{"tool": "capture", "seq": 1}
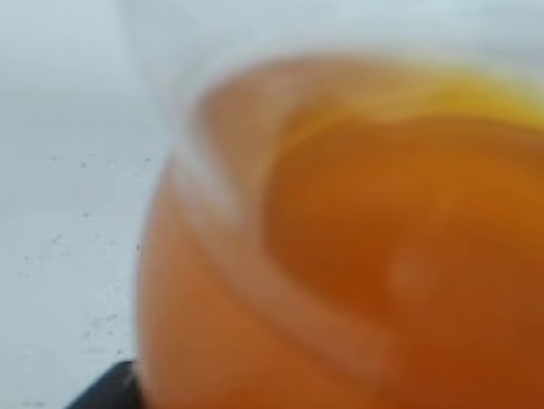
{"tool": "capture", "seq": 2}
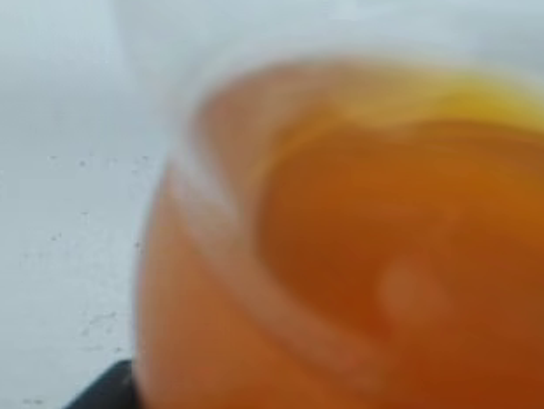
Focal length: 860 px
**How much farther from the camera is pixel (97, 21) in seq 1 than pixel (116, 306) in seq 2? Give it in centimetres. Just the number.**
10.1

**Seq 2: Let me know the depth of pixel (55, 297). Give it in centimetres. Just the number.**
17.3

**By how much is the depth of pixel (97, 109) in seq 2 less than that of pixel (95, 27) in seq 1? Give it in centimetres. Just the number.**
3.9

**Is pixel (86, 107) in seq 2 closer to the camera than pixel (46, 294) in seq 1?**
Nope

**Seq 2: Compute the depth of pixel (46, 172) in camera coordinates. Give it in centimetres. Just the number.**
20.6

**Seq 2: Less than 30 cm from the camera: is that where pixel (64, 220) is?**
Yep

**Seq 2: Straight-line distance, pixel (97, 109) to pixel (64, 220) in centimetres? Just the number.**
4.8

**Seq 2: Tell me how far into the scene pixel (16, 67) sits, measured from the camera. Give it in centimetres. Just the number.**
24.4

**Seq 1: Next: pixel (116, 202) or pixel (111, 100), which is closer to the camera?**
pixel (116, 202)

